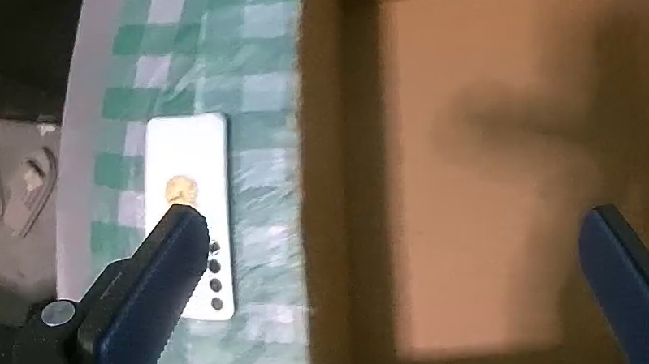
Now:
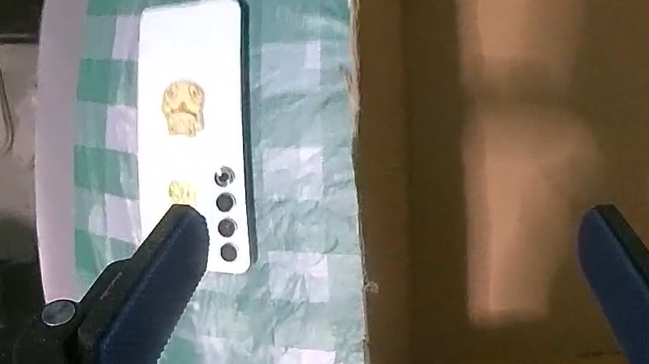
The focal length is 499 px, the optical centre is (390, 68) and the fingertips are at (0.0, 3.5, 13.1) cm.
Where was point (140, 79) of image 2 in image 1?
[146, 172]
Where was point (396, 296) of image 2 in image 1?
[338, 336]
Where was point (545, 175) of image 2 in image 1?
[458, 248]
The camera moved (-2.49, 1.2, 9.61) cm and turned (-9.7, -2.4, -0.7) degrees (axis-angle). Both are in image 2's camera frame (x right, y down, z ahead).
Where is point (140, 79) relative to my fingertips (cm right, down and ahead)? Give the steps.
Match in image 1: (146, 172)
Lens distortion: too large to triangulate
Estimated depth ≈ 28.7 cm
Right of the camera ≈ -15.8 cm
Down from the camera ≈ 0.7 cm
Offset = (right, down, depth) - fingertips = (-15.8, 0.7, 28.7) - (0.0, 3.5, 13.1) = (-15.8, -2.8, 15.6) cm
Between the fingers? no
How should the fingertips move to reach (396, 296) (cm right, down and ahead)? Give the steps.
Match in image 1: (338, 336)
Lens distortion: too large to triangulate
Estimated depth ≈ 19.6 cm
Right of the camera ≈ 0.2 cm
Down from the camera ≈ 9.7 cm
Offset = (right, down, depth) - fingertips = (0.2, 9.7, 19.6) - (0.0, 3.5, 13.1) = (0.2, 6.2, 6.5) cm
Between the fingers? no
